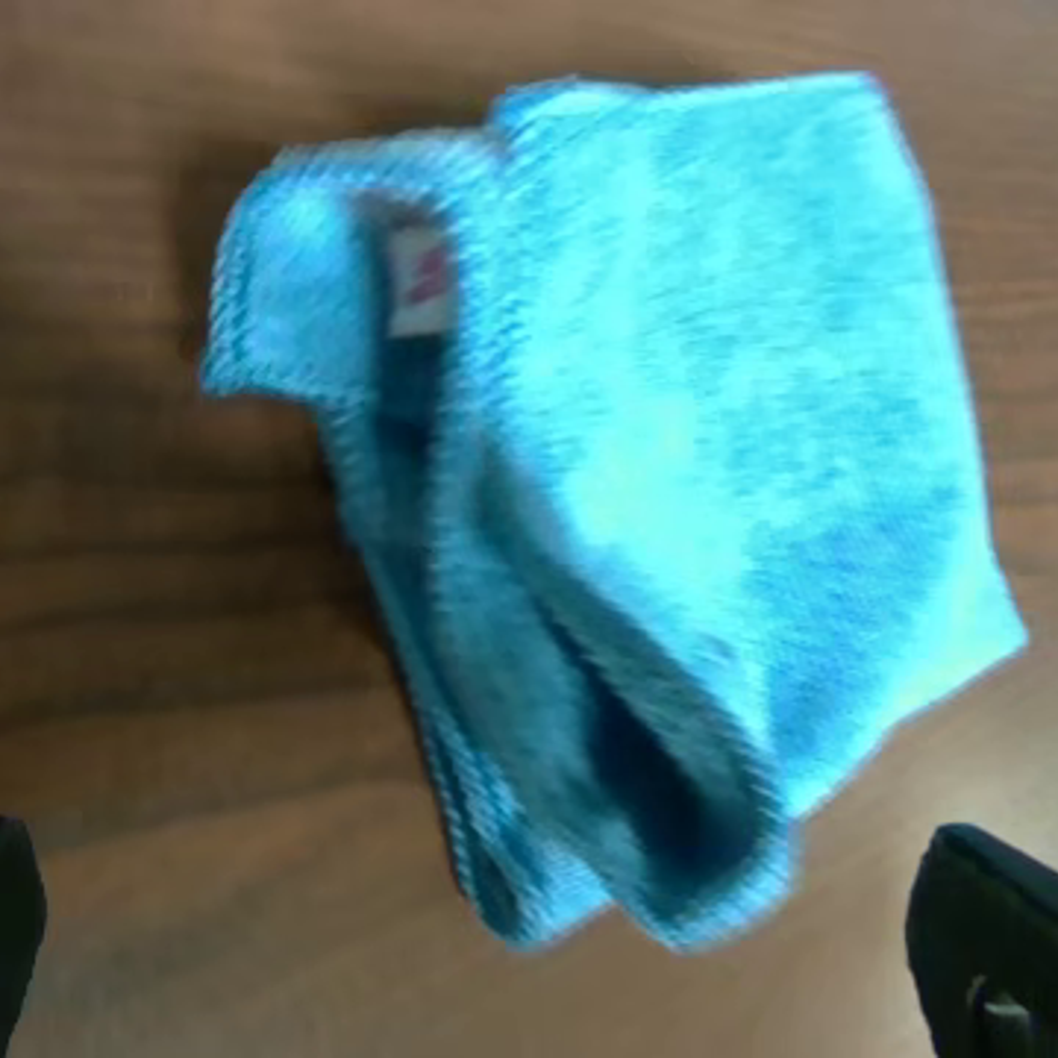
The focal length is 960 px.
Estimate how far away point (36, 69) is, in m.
0.14
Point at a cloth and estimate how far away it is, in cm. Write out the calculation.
Location: (592, 307)
Edge pixels: (513, 91), (735, 929)
Span in the image = √((735 - 513)² + (929 - 91)²) = 867 px
Real span ≈ 11.2 cm
Depth = focal length × real span / span in the image = 960 × 11.2 / 867 = 12.4 cm
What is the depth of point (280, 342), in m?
0.13
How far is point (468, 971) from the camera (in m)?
0.16
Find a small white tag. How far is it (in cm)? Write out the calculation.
Location: (415, 245)
Edge pixels: (420, 227), (420, 333)
Span in the image = 333 - 227 = 106 px
Real span ≈ 1.5 cm
Depth = focal length × real span / span in the image = 960 × 1.5 / 106 = 13.6 cm
